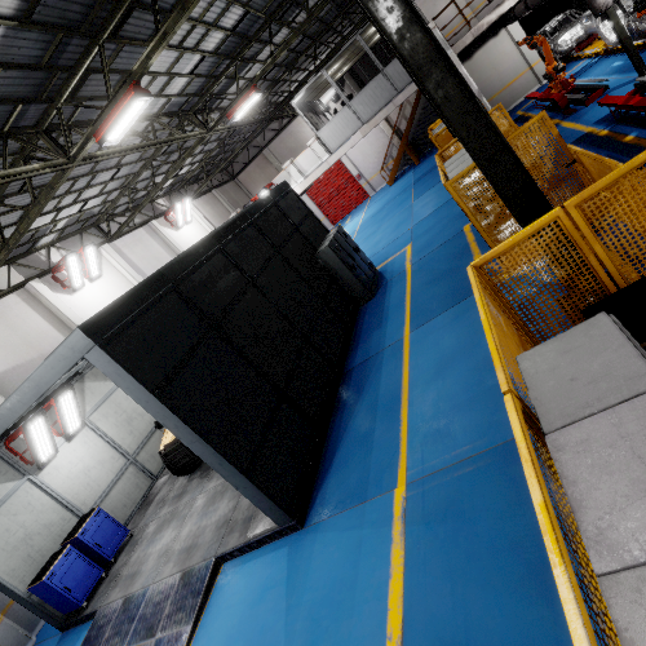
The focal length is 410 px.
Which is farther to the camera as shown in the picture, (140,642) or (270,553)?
(140,642)

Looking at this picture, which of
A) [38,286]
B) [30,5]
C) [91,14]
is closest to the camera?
[30,5]

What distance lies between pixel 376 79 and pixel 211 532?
58.1ft

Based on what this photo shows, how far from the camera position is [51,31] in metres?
7.49

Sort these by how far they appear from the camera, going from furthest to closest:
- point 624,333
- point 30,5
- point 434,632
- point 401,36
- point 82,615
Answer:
point 82,615 → point 30,5 → point 401,36 → point 434,632 → point 624,333

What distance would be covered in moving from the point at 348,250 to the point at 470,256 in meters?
4.37

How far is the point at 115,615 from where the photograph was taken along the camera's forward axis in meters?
8.94

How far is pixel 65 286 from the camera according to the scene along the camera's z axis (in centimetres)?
1711

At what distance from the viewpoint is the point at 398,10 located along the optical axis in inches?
174

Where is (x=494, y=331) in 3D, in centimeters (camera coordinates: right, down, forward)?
(130, 5, 308)

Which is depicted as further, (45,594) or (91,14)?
(45,594)

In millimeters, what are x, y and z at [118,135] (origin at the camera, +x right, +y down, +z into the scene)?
(-4830, -4491, 9638)

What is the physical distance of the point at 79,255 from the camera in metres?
18.3

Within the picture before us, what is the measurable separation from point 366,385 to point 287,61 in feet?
62.0

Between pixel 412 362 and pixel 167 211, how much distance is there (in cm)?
2023

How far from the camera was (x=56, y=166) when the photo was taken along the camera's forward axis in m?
9.69

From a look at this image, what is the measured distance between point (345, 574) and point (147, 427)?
35.6 ft

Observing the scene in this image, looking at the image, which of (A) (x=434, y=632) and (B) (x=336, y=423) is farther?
(B) (x=336, y=423)

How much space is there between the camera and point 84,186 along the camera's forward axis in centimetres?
1520

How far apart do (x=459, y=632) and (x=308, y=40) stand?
2345 centimetres

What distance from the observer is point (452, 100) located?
15.6 feet

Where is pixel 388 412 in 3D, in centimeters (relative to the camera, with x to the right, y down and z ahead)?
(120, 158, 757)

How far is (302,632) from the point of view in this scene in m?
5.41
